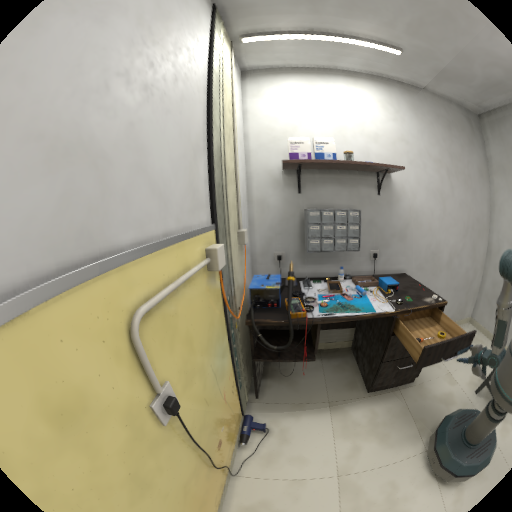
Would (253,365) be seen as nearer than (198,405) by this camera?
No

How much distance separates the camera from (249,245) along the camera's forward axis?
5.139 feet

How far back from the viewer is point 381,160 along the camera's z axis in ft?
4.152

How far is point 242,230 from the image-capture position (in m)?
1.113

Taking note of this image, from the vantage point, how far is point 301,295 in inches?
48.07

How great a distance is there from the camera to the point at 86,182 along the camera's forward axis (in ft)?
0.673

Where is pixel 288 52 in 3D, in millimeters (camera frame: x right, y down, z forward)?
(250, -1566, 955)

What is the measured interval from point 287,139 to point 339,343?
1.854 m

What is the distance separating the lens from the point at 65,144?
0.151 metres

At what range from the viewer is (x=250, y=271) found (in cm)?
158.5

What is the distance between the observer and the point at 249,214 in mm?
1525

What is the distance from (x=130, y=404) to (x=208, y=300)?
1.465ft

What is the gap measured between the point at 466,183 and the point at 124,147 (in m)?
2.577

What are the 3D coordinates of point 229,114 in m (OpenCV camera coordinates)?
(-0.148, -0.790, 0.919)

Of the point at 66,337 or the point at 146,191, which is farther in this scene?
the point at 146,191

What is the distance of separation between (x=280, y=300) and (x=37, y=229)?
1.114 meters

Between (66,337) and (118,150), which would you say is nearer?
(66,337)

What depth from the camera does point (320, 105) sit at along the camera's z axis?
1.226 m

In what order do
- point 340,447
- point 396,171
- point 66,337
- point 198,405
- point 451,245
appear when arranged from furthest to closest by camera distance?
point 451,245
point 396,171
point 340,447
point 198,405
point 66,337

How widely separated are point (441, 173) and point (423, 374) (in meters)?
1.803

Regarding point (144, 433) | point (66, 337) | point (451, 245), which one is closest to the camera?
point (66, 337)

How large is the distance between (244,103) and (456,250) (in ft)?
7.981

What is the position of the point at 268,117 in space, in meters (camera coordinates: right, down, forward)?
(0.098, -1.088, 1.313)
